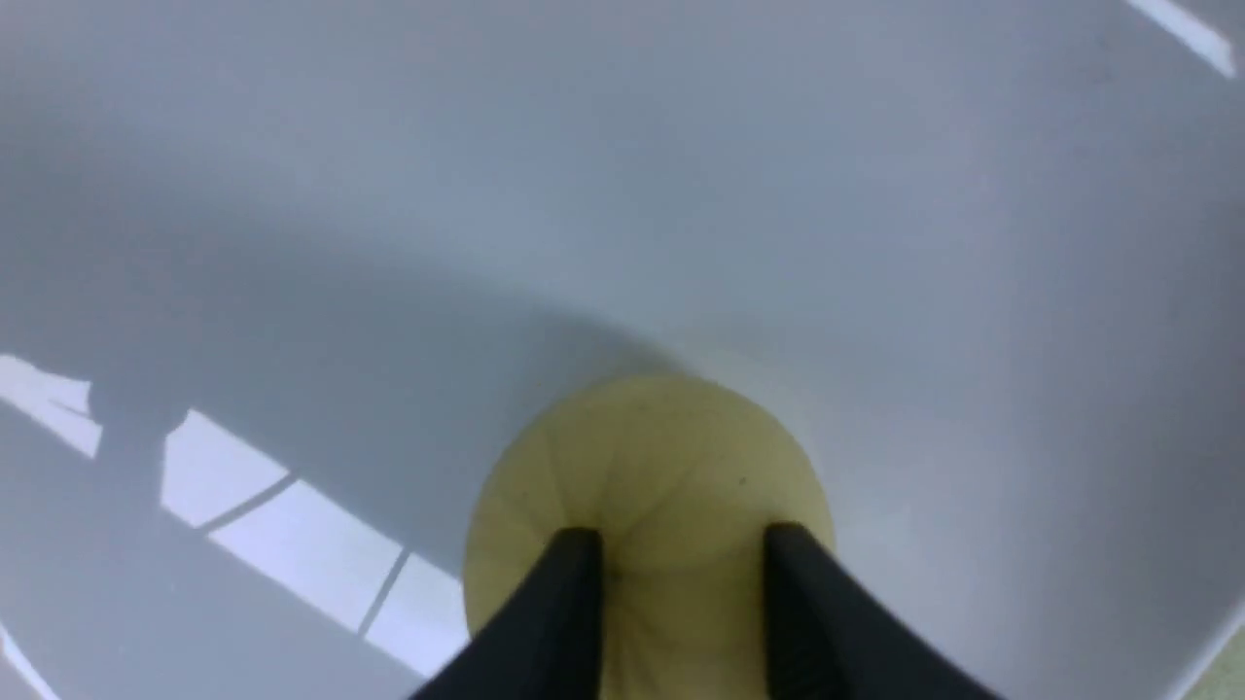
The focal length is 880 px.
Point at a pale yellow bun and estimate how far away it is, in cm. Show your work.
Pixel: (658, 463)
Opposite edges: (606, 632), (715, 385)
Size in pixels = √((715 - 606)² + (632 - 385)²) = 270 px
Real size ≈ 3.7 cm
Distance from the camera = focal length · real size / size in pixels = 880 · 3.7 / 270 = 12.1 cm
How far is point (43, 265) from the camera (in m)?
0.164
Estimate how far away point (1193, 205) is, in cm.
12.7
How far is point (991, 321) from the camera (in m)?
0.136
